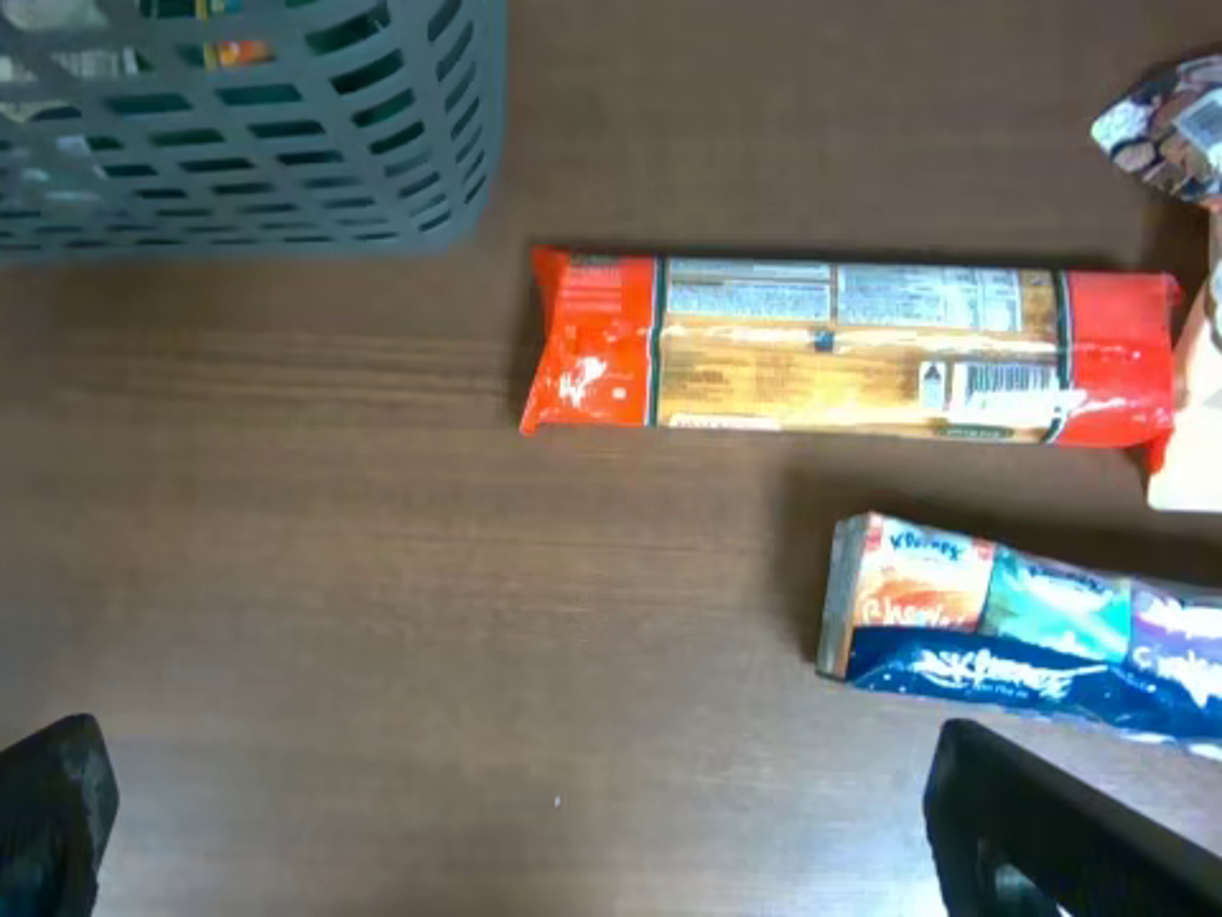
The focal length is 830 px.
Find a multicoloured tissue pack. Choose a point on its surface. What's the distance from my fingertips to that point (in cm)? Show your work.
Where the fingertips would meet: pixel (520, 761), depth ≈ 9.5 cm
Multicoloured tissue pack: pixel (973, 622), depth ≈ 32.8 cm
Forward = object depth - fingertip depth = 32.8 - 9.5 = 23.3 cm
Right of the fingertips ≈ 18.1 cm
Down from the fingertips ≈ 3.1 cm
Straight-line distance = √(forward² + right² + down²) = √(23.3² + 18.1² + 3.1²) = 29.7 cm
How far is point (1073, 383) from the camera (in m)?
0.362
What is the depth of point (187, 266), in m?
0.453
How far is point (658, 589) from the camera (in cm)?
40.4
